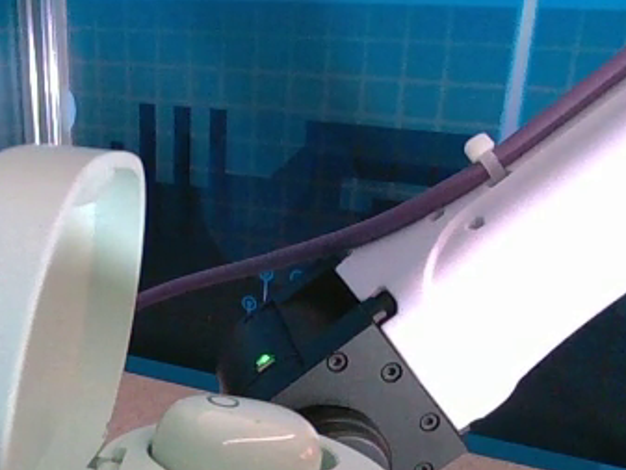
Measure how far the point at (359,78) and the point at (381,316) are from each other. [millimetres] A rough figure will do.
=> 527 mm
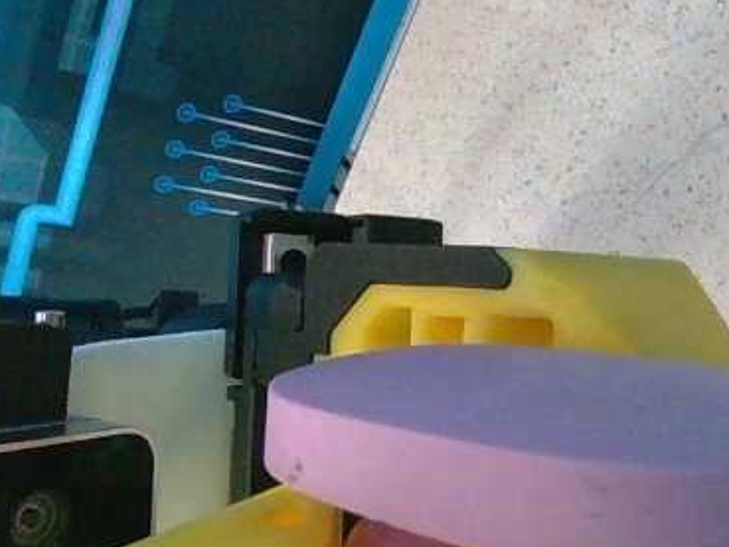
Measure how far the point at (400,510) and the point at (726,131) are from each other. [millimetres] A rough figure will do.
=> 379 mm
